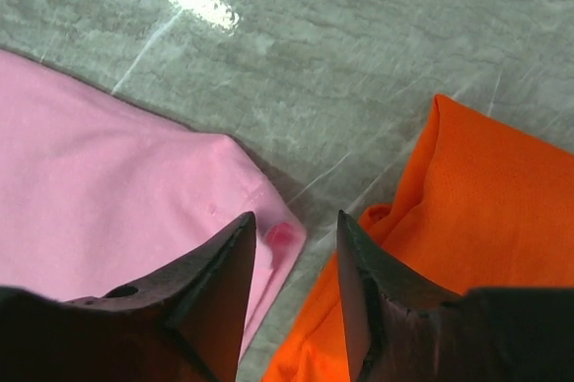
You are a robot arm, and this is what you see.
Left or right of the gripper: the pink cloth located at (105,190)?
Pretty sure it's left.
Approach-axis distance from fingertips to the pink cloth, please.
Something like 29 millimetres.
